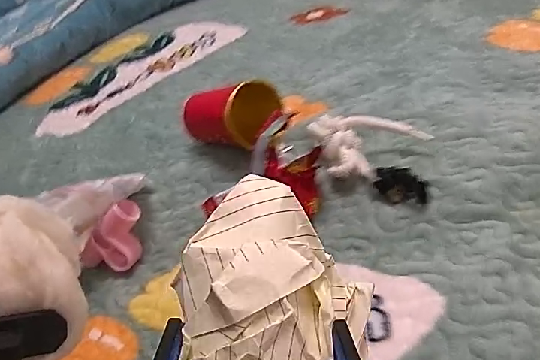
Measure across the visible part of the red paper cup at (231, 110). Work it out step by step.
True size ≈ 5.2 cm
Opposite edges: (225, 142), (236, 85)
Size in the image = √((236 − 225)² + (142 − 85)²) = 58 px
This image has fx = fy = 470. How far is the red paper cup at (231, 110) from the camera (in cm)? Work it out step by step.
Distance from the camera = focal length × true size / size in the image = 470 × 5.2 / 58 = 42.1 cm
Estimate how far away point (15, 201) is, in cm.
17.4
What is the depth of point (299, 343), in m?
0.098
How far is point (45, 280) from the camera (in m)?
0.158
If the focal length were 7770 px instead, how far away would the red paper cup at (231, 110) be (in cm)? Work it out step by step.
Distance from the camera = focal length × true size / size in the image = 7770 × 5.2 / 58 = 696.6 cm
